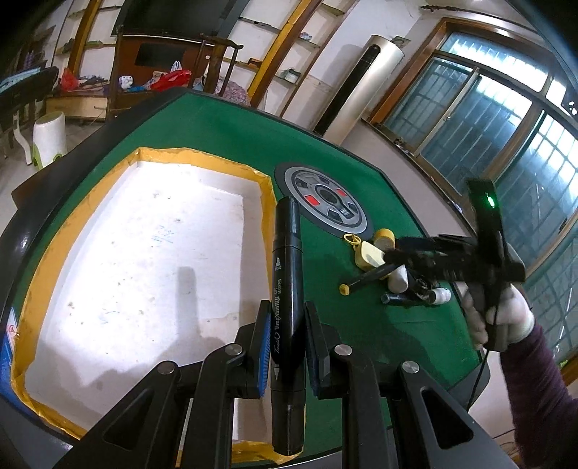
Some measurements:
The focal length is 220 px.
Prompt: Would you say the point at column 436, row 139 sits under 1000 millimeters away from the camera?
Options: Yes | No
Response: No

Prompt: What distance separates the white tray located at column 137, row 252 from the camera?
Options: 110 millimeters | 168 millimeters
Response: 168 millimeters

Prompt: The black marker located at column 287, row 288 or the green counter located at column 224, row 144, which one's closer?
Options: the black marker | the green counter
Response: the black marker

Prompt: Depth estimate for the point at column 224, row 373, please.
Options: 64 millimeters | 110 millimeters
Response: 64 millimeters

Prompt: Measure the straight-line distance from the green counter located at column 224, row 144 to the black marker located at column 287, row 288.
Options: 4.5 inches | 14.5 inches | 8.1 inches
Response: 14.5 inches

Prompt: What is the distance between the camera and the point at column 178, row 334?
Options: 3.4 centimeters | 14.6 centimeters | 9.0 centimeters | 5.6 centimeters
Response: 14.6 centimeters

